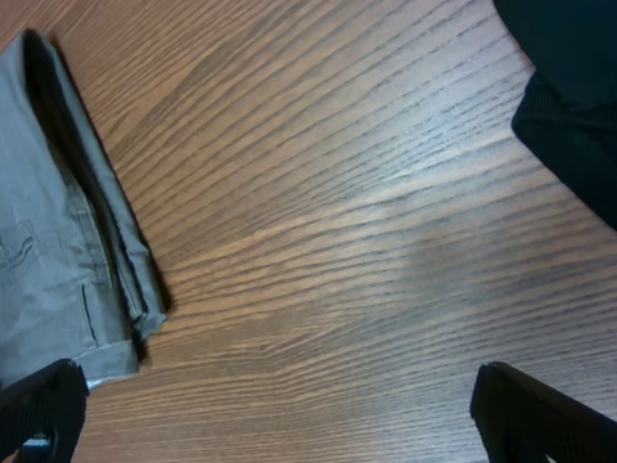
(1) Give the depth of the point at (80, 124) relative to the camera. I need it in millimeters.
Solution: From the viewpoint of this photo, the point at (80, 124) is 315 millimeters away.
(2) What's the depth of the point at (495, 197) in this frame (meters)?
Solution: The estimated depth of the point at (495, 197) from the camera is 0.217 meters.
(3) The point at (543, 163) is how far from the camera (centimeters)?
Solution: From where the picture was taken, the point at (543, 163) is about 20.5 centimeters away.
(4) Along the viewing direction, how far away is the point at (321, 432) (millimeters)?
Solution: From the lens, the point at (321, 432) is about 276 millimeters away.
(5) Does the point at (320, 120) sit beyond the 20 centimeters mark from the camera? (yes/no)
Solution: Yes
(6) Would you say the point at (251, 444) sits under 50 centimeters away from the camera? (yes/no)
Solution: Yes
